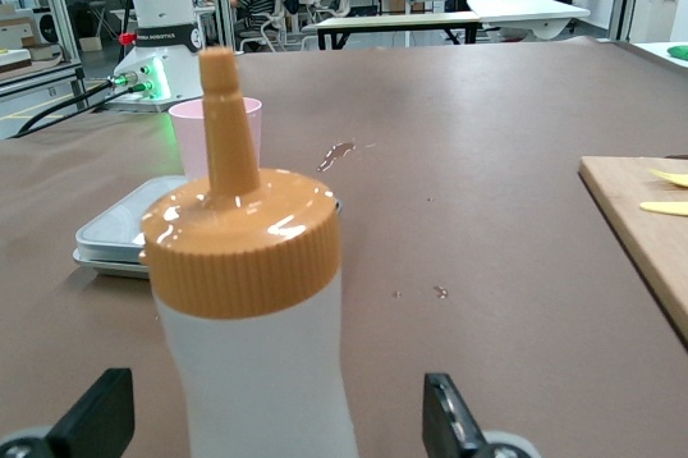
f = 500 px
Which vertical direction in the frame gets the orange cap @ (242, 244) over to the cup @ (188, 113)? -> Up.
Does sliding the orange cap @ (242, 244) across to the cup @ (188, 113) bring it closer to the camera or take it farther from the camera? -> Farther.
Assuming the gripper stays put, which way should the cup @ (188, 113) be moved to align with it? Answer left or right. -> Right.
